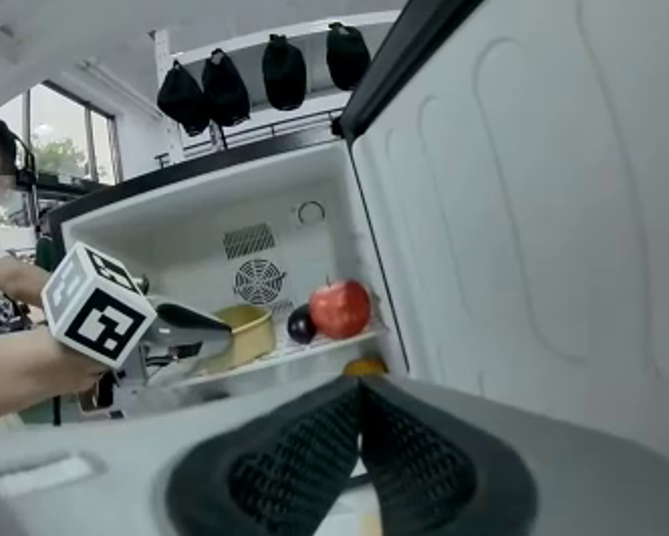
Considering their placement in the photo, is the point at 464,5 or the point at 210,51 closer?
the point at 464,5

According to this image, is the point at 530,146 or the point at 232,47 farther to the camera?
the point at 232,47

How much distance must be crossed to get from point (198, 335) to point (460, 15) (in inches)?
14.02

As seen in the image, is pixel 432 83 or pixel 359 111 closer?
pixel 432 83

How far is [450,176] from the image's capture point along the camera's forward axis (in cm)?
16.7

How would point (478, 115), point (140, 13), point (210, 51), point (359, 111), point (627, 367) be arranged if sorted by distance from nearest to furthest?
point (627, 367)
point (478, 115)
point (359, 111)
point (210, 51)
point (140, 13)

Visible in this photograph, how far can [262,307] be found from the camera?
557 millimetres

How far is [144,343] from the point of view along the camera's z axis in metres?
0.274

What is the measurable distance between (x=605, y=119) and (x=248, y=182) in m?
0.385

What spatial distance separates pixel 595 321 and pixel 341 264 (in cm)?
46.8

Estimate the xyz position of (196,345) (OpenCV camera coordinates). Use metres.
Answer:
(-0.149, 0.086, 0.320)

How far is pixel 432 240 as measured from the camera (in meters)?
0.213

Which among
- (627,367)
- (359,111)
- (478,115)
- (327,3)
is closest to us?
(627,367)

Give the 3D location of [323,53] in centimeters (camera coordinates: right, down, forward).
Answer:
(-5.8, -84.9, 103.4)

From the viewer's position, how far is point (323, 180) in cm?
52.2

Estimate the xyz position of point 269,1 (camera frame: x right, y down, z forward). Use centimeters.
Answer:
(-48.2, -176.1, 157.0)

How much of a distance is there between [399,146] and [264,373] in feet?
1.657

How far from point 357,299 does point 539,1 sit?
1.146 ft

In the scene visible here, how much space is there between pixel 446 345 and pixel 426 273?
0.064 m

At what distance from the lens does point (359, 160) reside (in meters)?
0.261

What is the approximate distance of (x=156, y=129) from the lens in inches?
204.30

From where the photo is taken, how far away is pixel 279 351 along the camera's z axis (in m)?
0.421

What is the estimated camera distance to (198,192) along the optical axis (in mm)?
363
